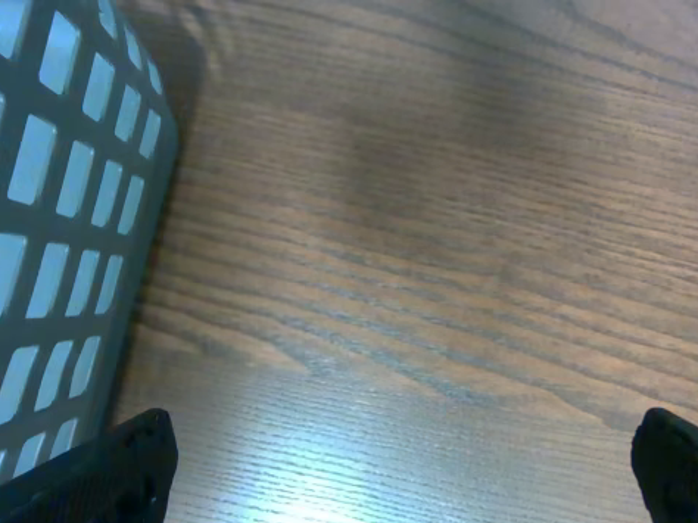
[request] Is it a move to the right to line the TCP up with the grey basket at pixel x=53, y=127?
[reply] No.
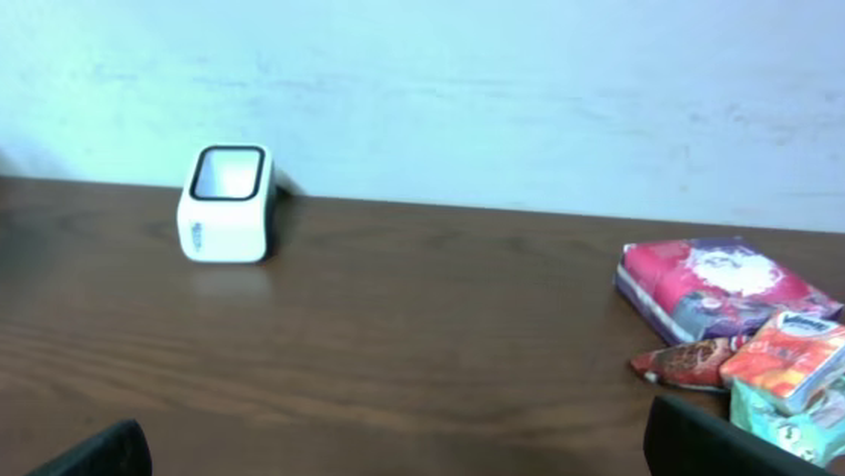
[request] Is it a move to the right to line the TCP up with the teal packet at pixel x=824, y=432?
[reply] Yes.
